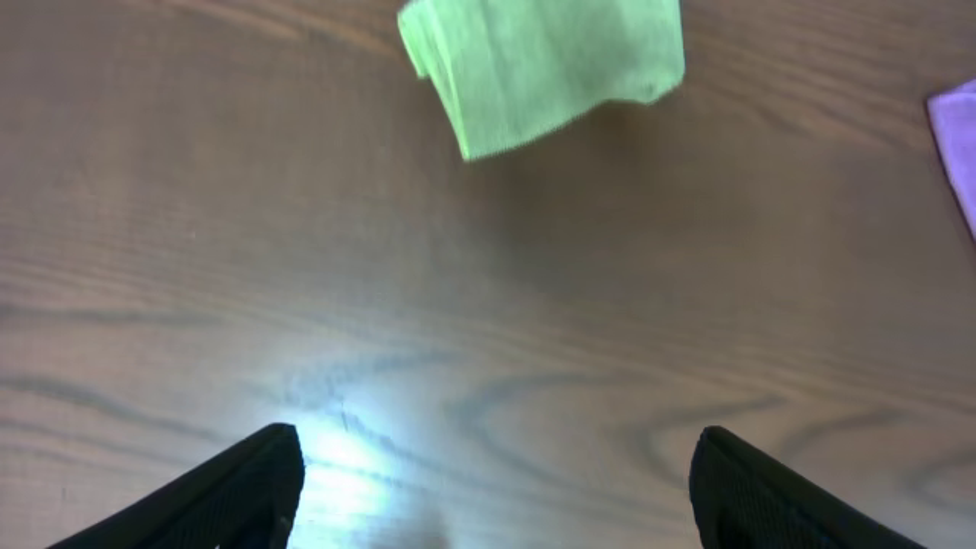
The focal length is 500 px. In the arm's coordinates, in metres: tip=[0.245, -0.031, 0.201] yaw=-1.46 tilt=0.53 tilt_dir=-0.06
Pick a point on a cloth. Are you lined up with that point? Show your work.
Cloth: pixel (543, 69)
Going straight down, the gripper lands at: (454, 352)
Error right in the image ≈ 0.052 m
Error up in the image ≈ 0.175 m
Image right, in the arm's axes = (cos(yaw), sin(yaw)) = (cos(-1.46), sin(-1.46)) = (0.111, -0.994)
Image up, in the arm's axes = (-sin(yaw), cos(yaw)) = (0.994, 0.111)
Move = error right * image right + error up * image up = 0.052 * (0.111, -0.994) + 0.175 * (0.994, 0.111) = (0.180, -0.032) m
Goal = tip + move = (0.245, -0.031) + (0.180, -0.032) = (0.425, -0.063) m
Length of the move = sqrt(0.180^2 + (-0.032)^2) = 0.183 m
Lined up (within 0.02 m)? 0.183 >= 0.02, so no
